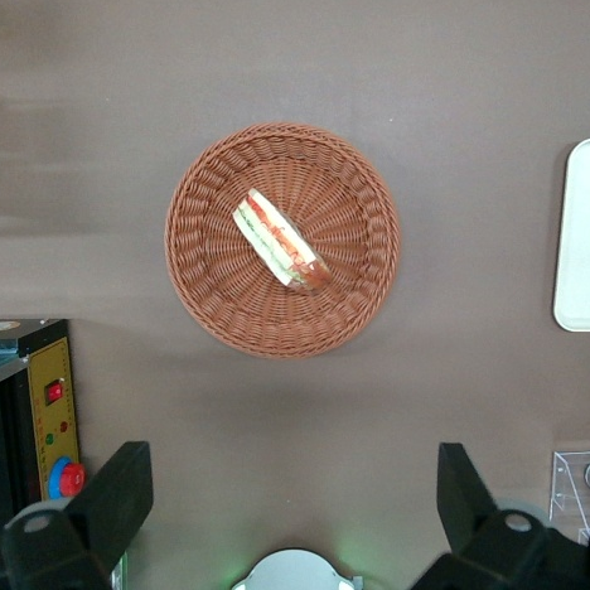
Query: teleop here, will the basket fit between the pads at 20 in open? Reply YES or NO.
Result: YES
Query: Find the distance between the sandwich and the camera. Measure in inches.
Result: about 22.2 in
